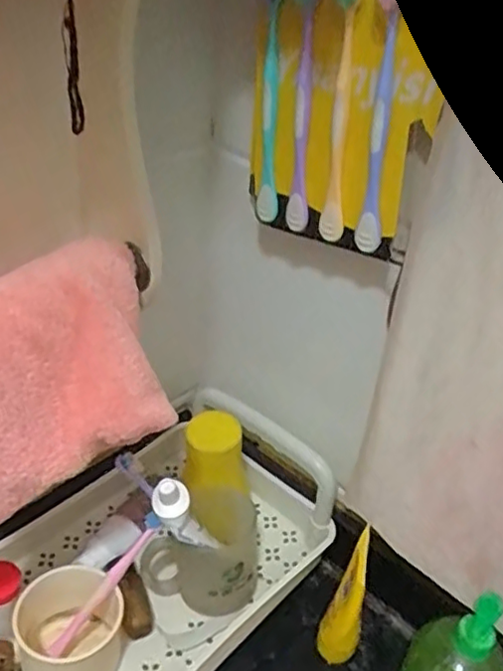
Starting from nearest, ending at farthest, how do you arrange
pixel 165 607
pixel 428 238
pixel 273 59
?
pixel 428 238 < pixel 273 59 < pixel 165 607

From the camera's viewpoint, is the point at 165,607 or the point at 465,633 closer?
the point at 465,633

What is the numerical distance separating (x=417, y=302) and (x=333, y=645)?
0.347 m

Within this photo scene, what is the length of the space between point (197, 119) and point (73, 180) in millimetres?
135

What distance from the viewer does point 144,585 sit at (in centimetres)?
61.2

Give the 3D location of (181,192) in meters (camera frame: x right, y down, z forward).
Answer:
(-0.070, -0.143, 0.630)

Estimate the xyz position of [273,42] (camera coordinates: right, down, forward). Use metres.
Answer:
(0.017, -0.223, 0.480)

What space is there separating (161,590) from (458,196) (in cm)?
46.1

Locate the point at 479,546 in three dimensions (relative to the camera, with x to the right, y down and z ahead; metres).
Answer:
(0.183, 0.169, 0.503)

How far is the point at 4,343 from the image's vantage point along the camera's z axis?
393 millimetres

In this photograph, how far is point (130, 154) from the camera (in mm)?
528

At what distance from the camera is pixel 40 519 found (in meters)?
0.631

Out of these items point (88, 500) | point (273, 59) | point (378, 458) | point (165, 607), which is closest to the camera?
point (273, 59)

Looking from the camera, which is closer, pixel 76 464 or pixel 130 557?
pixel 76 464

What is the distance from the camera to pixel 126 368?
0.435m

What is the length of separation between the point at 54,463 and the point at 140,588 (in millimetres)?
239

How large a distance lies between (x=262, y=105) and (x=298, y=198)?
7.9cm

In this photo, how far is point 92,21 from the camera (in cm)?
35.2

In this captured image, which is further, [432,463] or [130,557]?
[130,557]

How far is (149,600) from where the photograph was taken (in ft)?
1.994

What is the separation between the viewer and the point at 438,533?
517mm

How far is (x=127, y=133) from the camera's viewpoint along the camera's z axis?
1.663ft

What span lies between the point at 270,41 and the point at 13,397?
0.321 meters
